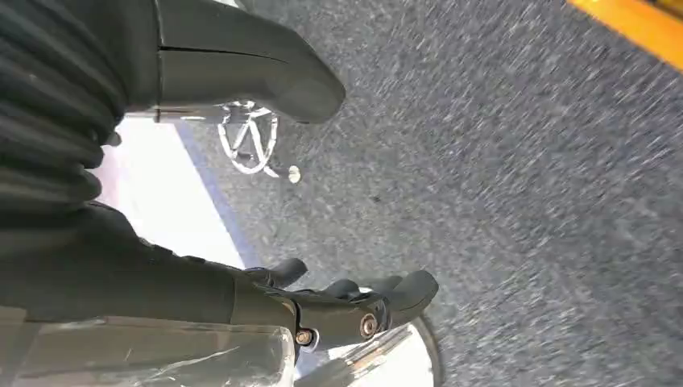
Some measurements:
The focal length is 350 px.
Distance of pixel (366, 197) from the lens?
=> 74.0 centimeters.
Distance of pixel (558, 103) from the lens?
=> 46.0 centimeters.
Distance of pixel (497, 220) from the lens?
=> 54.8 centimeters.
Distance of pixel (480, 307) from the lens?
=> 59.6 centimeters.
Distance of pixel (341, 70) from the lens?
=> 72.5 centimeters.
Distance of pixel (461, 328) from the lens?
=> 63.1 centimeters.
